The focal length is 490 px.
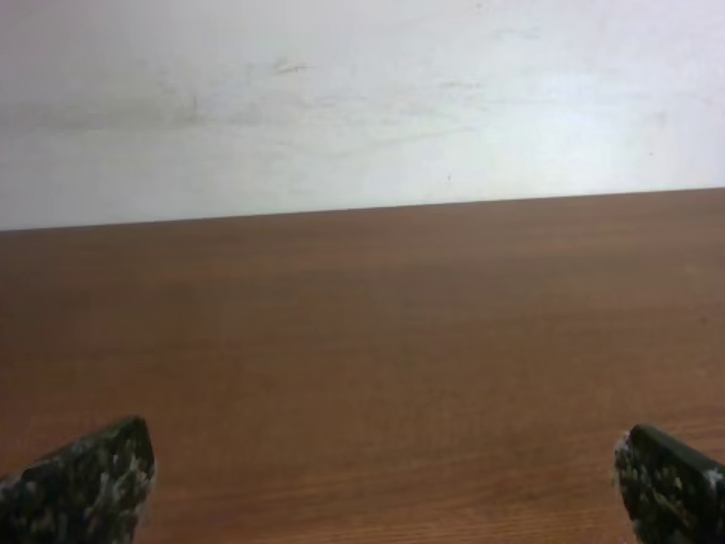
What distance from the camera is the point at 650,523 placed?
0.273 ft

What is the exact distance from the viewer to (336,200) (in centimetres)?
62.9

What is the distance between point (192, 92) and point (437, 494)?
1.613 feet

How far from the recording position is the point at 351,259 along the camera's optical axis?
1.700 ft

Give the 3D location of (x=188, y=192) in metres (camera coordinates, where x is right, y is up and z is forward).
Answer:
(-0.213, 0.097, 0.618)

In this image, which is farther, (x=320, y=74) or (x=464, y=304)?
(x=320, y=74)

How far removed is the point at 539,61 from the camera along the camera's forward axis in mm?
550

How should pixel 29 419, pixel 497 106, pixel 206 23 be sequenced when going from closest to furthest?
pixel 29 419 < pixel 206 23 < pixel 497 106

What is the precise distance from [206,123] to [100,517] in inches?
21.91

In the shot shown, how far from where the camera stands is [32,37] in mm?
529

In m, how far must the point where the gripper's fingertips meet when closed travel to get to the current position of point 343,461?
0.222

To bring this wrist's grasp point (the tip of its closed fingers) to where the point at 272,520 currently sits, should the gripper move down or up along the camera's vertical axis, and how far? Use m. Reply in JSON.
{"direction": "down", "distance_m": 0.102}

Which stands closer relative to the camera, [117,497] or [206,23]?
[117,497]

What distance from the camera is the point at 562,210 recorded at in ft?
1.949

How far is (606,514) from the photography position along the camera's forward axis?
0.255 m

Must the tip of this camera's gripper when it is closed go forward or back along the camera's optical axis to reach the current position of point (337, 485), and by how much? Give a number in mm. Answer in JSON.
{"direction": "forward", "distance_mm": 191}

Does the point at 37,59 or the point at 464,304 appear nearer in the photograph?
the point at 464,304

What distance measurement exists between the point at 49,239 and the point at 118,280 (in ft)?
0.538

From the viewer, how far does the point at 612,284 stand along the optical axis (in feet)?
1.466

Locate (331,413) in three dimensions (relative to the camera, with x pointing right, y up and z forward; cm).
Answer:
(-2.0, -9.6, 33.4)

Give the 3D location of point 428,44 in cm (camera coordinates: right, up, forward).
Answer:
(7.4, 25.3, 54.0)

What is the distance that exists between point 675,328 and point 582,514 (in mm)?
208

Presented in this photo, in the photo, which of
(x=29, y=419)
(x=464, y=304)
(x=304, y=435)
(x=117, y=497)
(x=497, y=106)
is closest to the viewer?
(x=117, y=497)

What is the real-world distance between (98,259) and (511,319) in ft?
1.436

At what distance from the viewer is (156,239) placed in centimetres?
58.7

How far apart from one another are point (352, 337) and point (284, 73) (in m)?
0.322

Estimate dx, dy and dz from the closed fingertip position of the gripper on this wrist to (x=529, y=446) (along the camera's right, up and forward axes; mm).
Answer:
(98, -75, 203)
